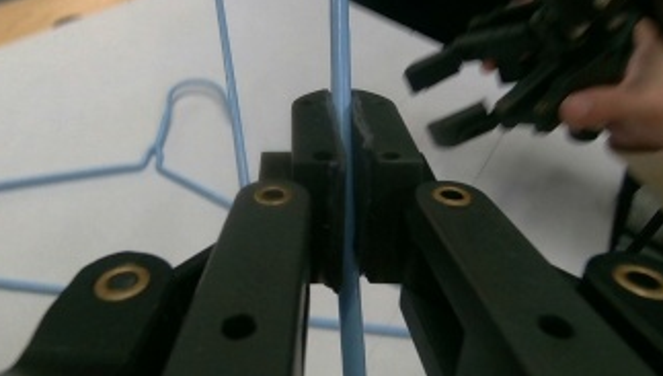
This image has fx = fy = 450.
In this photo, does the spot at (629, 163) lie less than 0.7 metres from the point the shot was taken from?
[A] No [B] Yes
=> [B]
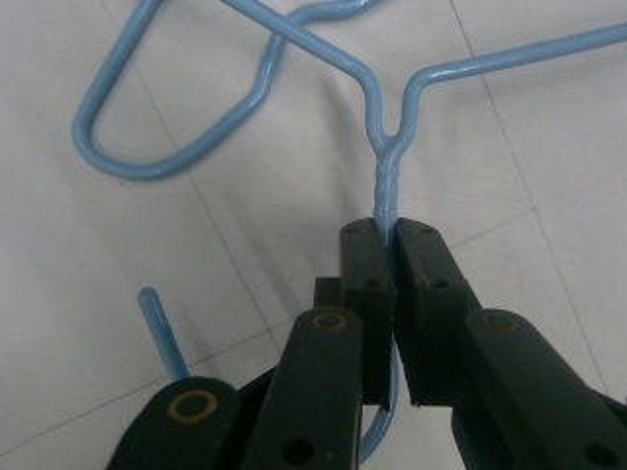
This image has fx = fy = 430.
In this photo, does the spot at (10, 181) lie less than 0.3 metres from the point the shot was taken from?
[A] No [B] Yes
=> [B]
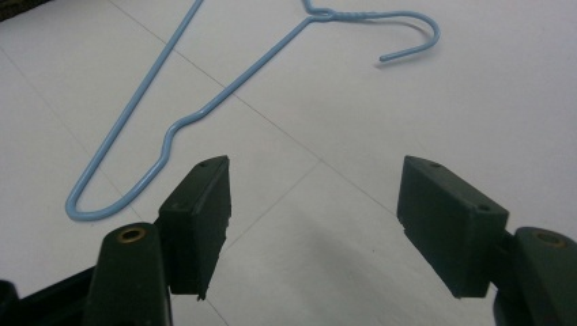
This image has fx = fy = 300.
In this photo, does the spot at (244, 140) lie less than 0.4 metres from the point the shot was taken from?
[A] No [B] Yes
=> [B]
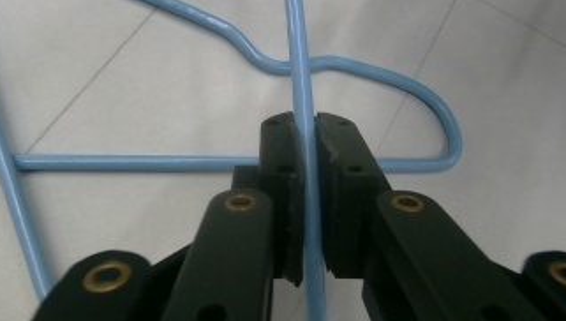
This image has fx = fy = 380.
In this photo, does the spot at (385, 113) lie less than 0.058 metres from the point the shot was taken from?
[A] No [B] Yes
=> [A]
